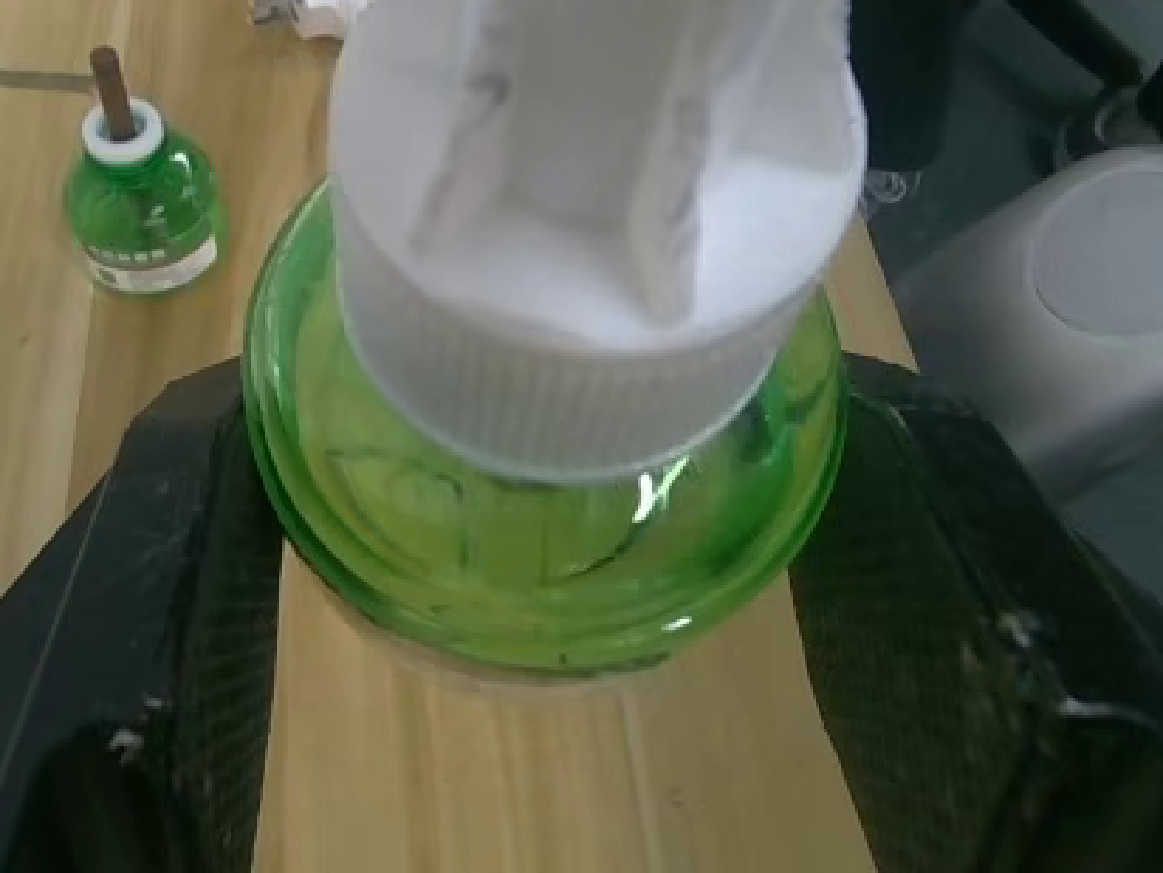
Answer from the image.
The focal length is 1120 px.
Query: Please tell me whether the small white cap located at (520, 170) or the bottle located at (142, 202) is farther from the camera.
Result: The bottle
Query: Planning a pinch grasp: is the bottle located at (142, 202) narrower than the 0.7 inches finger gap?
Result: No
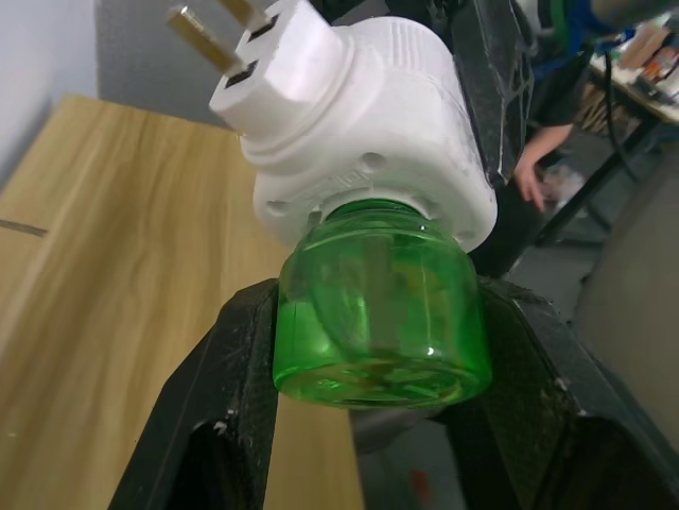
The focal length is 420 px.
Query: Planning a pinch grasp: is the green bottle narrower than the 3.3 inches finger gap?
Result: Yes
